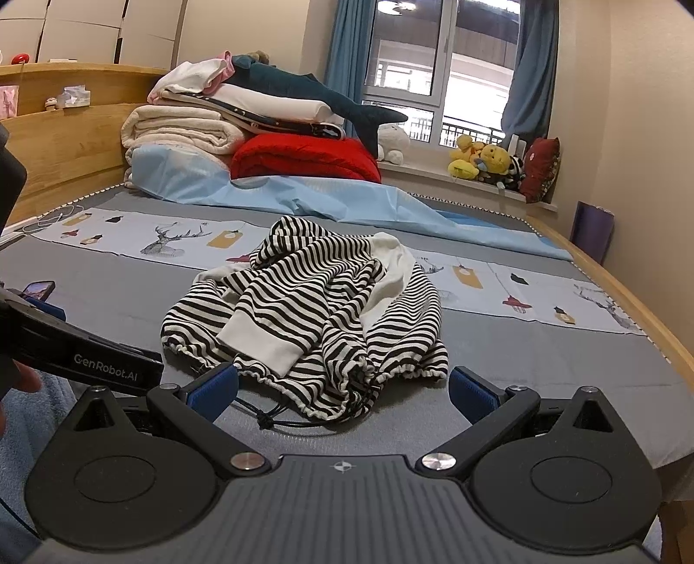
Tell me the distance between the camera and the drawstring knot at (263,423). I need it in meters. Digits only.
Answer: 0.348
Estimate the camera's range to the spot at (326,183). I need it in meters. Digits only.
Answer: 1.182
What's the camera's distance to the spot at (88,316)? I need it in meters. Digits only.
Answer: 0.483
which is deeper the spot at (270,120) or the spot at (530,351)
Answer: spot at (270,120)
How far is the spot at (523,361) from where the picture was taken? I need it in meters. Digits only.
Answer: 0.501
So how far away from us is the spot at (367,183) in this picture? I need it in meters. Digits only.
Answer: 1.167
The drawstring knot at (263,423) is how far from the spot at (270,120)? I need it in meters. Digits only.
Answer: 1.336
distance camera the spot at (480,73)
I need it in meters. Digits only.
Answer: 2.045
